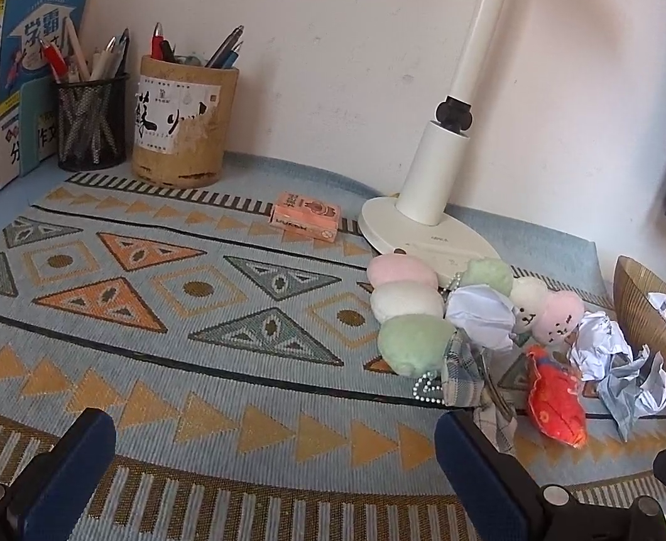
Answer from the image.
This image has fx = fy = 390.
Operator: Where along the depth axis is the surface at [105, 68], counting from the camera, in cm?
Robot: 29.1 cm
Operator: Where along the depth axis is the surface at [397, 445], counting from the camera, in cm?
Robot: 17.8 cm
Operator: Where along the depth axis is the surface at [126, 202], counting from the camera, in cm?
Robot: 29.9 cm
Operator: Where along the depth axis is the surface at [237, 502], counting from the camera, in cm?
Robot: 13.0 cm
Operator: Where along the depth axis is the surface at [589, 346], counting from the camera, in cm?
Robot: 24.8 cm
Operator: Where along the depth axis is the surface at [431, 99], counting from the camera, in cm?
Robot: 40.1 cm
